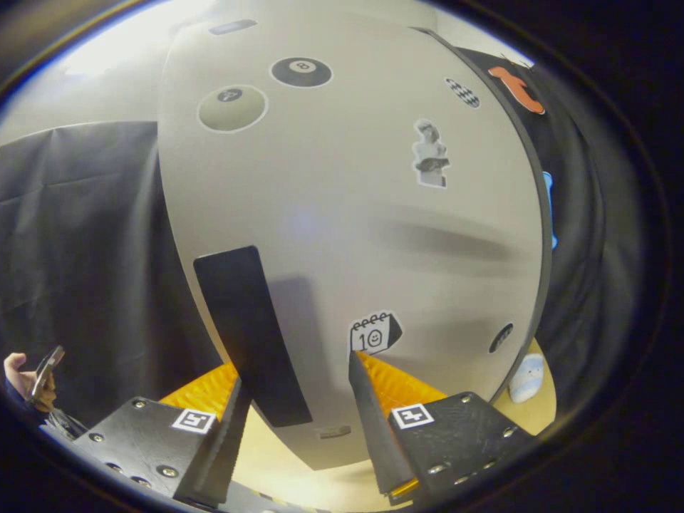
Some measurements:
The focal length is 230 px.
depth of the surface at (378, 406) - 7.9 centimeters
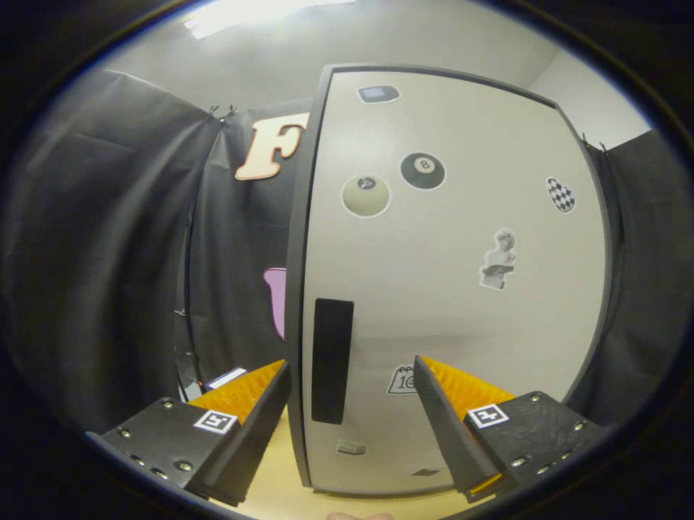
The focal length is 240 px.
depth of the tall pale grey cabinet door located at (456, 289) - 17.3 centimeters
